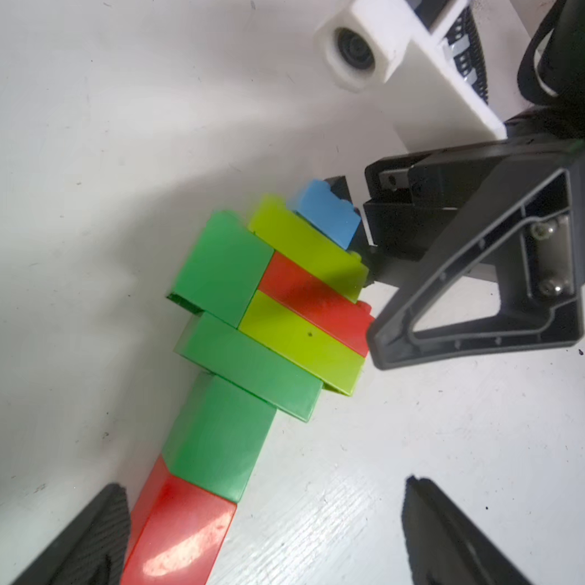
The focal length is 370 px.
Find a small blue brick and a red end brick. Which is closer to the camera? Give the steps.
Small blue brick: at (325, 214), depth ≈ 18.5 cm
Red end brick: at (176, 537), depth ≈ 14.6 cm
Depths: 14.6 < 18.5
Closer: red end brick
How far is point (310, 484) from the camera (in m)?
0.207
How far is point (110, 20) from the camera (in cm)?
22.7
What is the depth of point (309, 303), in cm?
17.5
